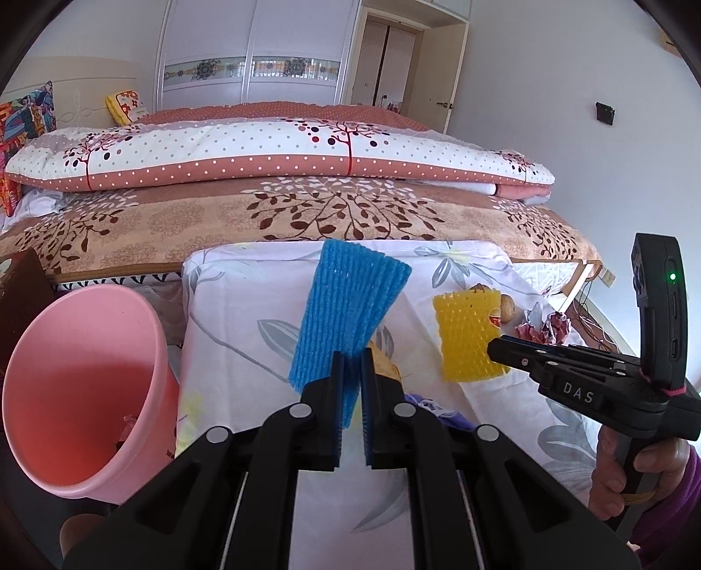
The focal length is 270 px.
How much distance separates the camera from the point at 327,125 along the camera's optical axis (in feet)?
1.714

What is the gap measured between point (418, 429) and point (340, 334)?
2.45 inches

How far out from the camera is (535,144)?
57.44 inches

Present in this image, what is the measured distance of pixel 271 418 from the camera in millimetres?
74

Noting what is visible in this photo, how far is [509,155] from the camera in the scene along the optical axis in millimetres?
743

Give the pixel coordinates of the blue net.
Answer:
[350, 307]

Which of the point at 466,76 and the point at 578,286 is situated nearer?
the point at 578,286

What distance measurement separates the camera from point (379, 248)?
1.242 ft

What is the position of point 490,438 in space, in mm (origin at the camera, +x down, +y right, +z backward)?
(42, 39, -60)

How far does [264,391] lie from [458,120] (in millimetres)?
2868

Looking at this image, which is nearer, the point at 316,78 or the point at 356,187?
the point at 356,187

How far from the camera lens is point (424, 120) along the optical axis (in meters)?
2.600

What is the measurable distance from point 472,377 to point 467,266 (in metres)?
0.233

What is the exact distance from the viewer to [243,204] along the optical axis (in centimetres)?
42.0

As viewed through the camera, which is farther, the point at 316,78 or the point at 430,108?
the point at 430,108

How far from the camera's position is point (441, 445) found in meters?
0.061

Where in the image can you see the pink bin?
[83,386]

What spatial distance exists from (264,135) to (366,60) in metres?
3.251

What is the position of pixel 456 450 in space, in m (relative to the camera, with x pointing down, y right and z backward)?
(0.048, 0.031, -0.065)
